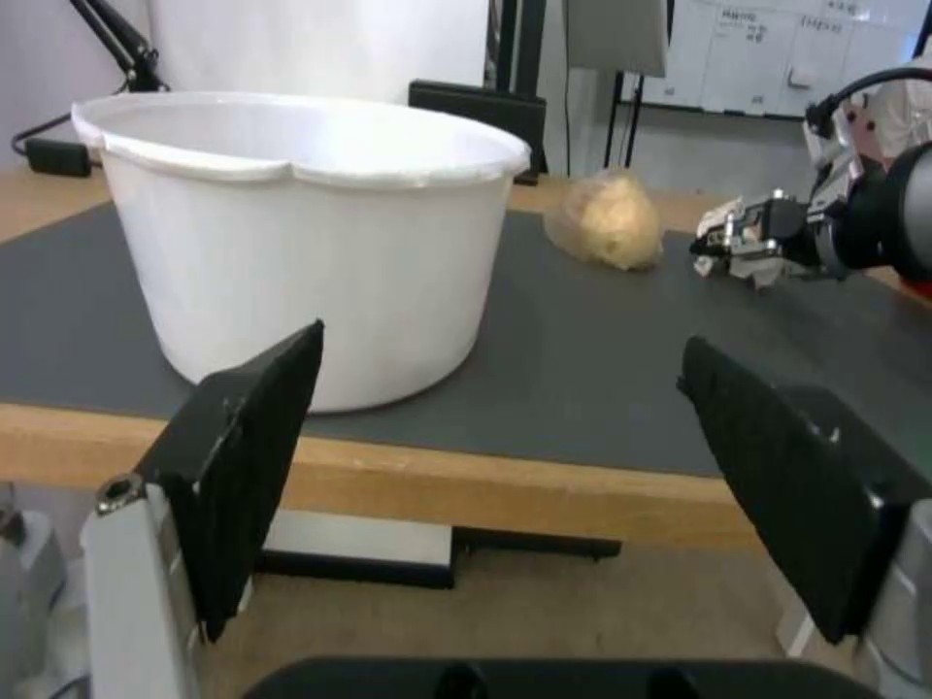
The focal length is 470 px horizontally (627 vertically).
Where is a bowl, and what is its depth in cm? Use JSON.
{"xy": [291, 242], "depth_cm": 18.3}
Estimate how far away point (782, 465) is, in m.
0.089
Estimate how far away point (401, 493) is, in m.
0.217
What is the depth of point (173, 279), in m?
0.202
